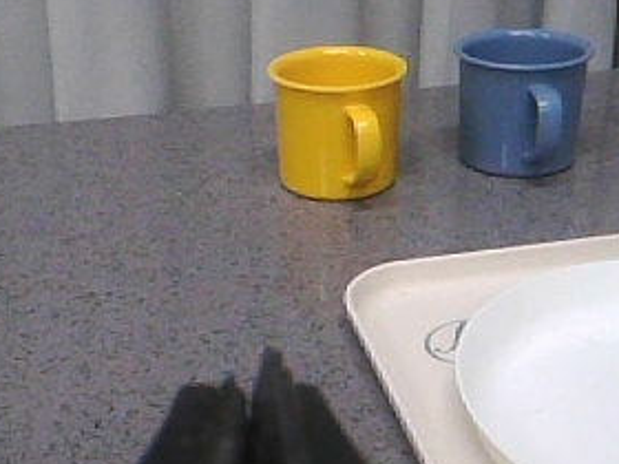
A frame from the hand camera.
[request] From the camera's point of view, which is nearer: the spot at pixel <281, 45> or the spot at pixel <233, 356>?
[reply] the spot at pixel <233, 356>
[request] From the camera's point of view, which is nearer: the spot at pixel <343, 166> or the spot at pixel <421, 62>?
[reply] the spot at pixel <343, 166>
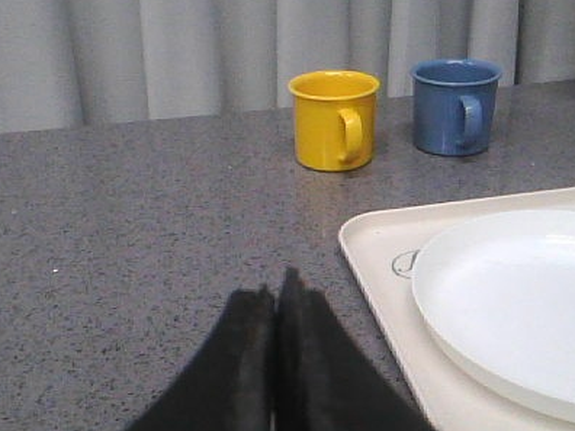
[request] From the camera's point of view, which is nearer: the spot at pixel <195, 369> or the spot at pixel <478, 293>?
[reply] the spot at pixel <195, 369>
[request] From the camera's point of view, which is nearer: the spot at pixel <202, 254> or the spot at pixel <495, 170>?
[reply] the spot at pixel <202, 254>
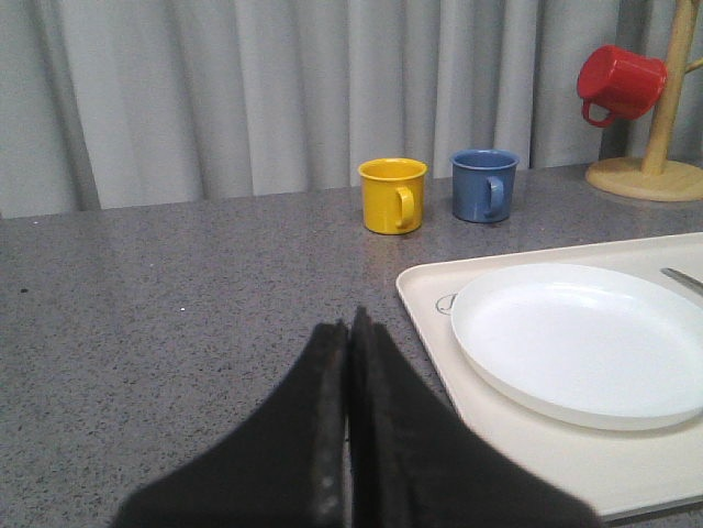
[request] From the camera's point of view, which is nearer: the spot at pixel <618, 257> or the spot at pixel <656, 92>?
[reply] the spot at pixel <618, 257>
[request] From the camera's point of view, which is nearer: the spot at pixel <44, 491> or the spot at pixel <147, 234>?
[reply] the spot at pixel <44, 491>
